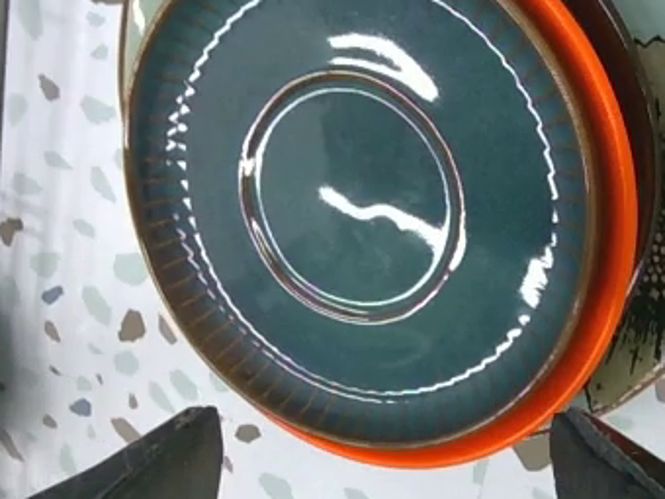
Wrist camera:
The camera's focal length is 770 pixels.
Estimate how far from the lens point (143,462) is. 10.8 centimeters
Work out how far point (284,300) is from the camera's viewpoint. 23.1 centimeters
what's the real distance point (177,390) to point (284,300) 12.5 centimeters
